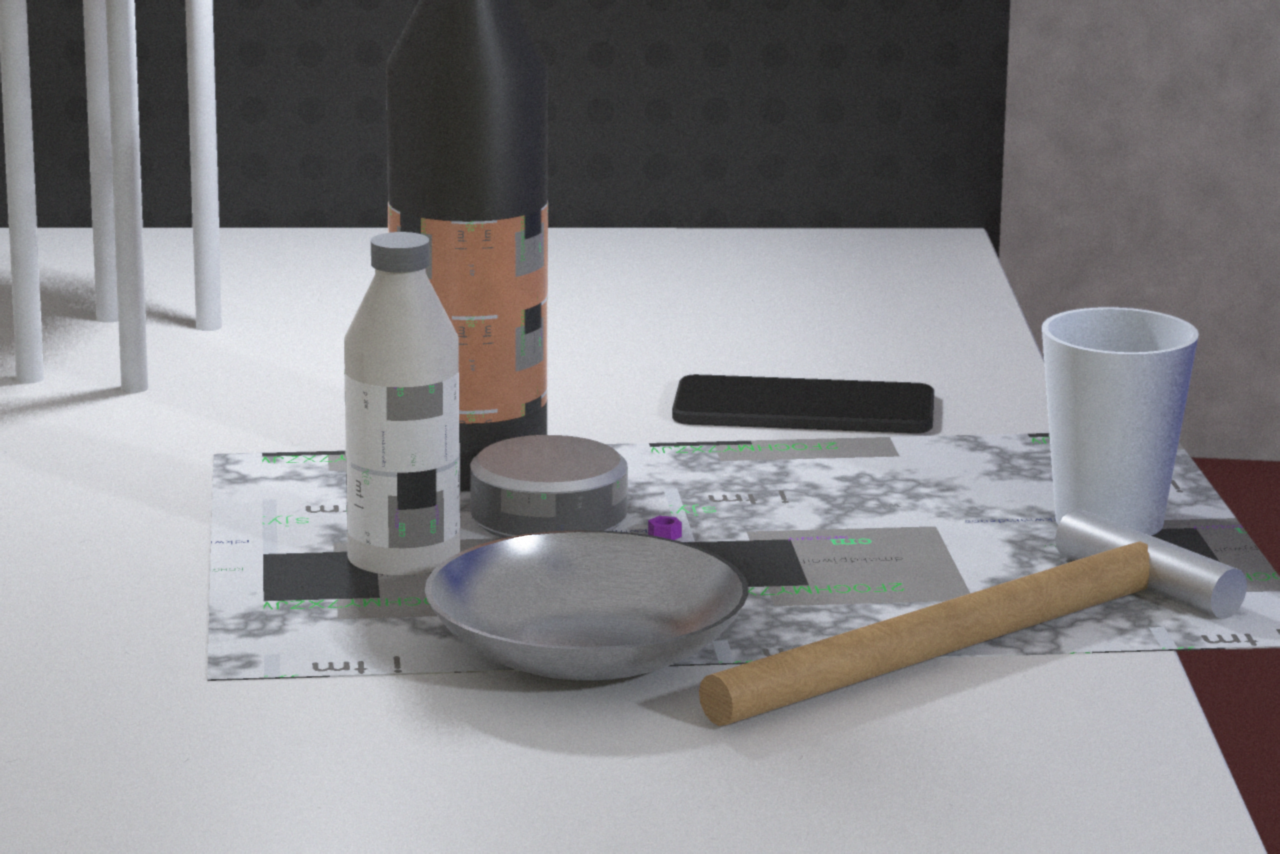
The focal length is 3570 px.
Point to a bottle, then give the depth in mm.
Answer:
[401,417], 1829 mm

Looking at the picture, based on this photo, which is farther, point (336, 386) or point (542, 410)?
point (336, 386)

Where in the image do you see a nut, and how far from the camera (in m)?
(665, 527), 1.905 m

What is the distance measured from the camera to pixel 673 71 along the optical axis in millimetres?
2455

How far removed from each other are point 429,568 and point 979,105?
2.494 feet

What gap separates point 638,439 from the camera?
2.067 metres

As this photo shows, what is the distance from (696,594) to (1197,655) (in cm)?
235.8

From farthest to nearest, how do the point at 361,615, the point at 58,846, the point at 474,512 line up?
the point at 474,512, the point at 361,615, the point at 58,846

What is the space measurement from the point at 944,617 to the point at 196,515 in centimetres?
43.8

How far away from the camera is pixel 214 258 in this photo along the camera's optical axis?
2.242 meters

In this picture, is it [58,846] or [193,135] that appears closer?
[58,846]

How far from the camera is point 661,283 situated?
2364mm

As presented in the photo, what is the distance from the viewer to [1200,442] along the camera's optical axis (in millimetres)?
4696

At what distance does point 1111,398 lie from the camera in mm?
1880

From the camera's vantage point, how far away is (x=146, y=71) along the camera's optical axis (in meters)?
2.443

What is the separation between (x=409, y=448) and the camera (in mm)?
1835

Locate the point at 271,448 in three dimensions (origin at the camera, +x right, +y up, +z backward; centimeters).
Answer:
(-21.1, -1.2, -204.6)

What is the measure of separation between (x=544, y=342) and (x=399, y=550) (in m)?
0.187

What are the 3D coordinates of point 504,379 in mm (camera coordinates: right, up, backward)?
(-74, 26, -1963)
